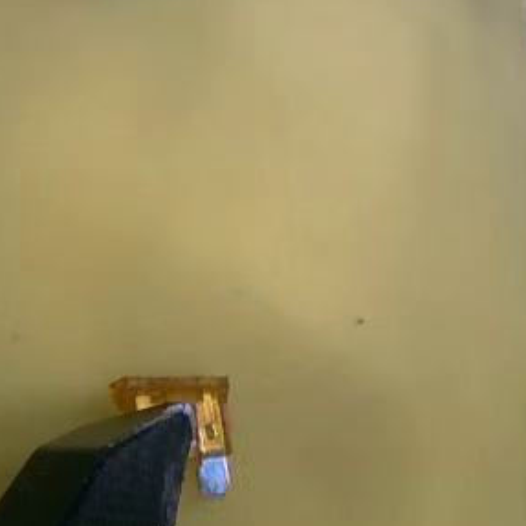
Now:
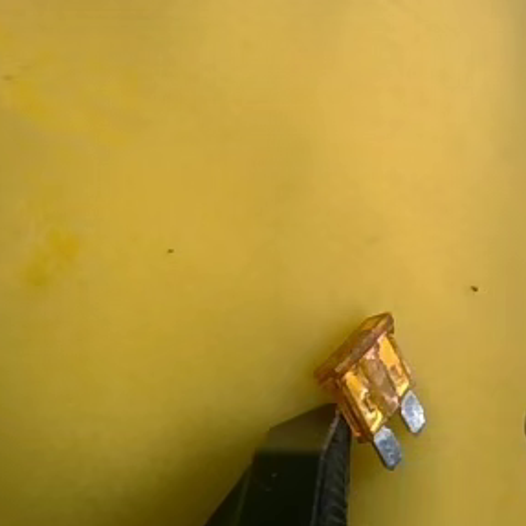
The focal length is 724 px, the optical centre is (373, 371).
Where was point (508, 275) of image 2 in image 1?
[401, 304]
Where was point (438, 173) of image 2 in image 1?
[324, 215]
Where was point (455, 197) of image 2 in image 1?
[342, 235]
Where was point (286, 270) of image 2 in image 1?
[148, 334]
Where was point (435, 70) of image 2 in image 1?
[325, 113]
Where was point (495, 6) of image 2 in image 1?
[403, 33]
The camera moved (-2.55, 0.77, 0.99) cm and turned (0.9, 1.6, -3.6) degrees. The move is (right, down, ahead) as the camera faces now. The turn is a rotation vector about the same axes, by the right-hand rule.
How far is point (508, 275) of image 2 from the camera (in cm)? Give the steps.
Match in image 1: (401, 304)
Lens distortion: small
Without the rotation = (401, 304) rotated by (-0.9, -1.6, 3.6) degrees = (385, 317)
Shift in x = 385 − 508 = -123 px
Pixels from centre = 385 − 373 = 12 px
Depth = (focal length × move right − pixels from centre × move ahead) ÷ shift = (724 × (-2.55) − 12 × 0.99) ÷ (-123) = (-1846.2 − 11.88) ÷ (-123) = -1858.08 ÷ (-123) = 15.1 cm
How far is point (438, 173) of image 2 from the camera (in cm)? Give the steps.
Match in image 1: (324, 215)
Lens distortion: small
Without the rotation = (324, 215) rotated by (-0.9, -1.6, 3.6) degrees = (313, 223)
Shift in x = 313 − 438 = -125 px
Pixels from centre = 313 − 373 = -60 px
Depth = (focal length × move right − pixels from centre × move ahead) ÷ shift = (724 × (-2.55) − (-60) × 0.99) ÷ (-125) = (-1846.2 − (-59.4)) ÷ (-125) = -1786.8 ÷ (-125) = 14.3 cm
